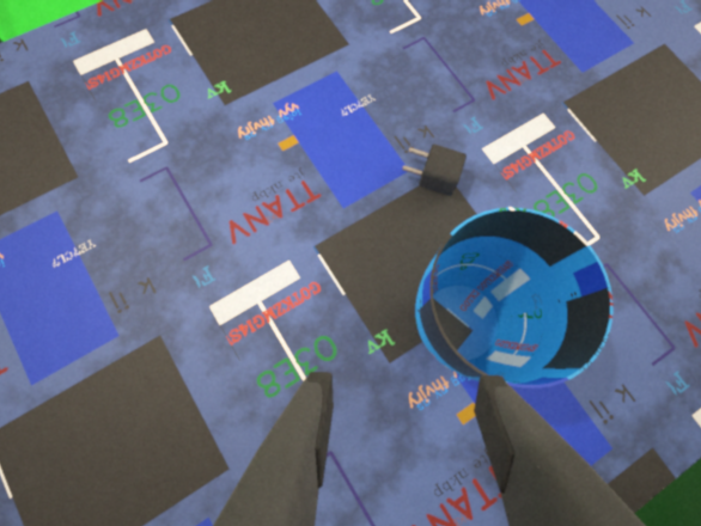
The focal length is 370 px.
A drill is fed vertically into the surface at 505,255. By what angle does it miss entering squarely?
83 deg

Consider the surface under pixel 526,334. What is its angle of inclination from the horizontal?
78 deg

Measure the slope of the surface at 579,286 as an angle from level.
88 deg

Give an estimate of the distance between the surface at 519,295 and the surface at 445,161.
128 mm

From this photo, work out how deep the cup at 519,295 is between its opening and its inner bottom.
111 mm

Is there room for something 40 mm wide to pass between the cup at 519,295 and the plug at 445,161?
Yes

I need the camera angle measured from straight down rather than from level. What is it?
17 deg

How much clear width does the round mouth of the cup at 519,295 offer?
95 mm

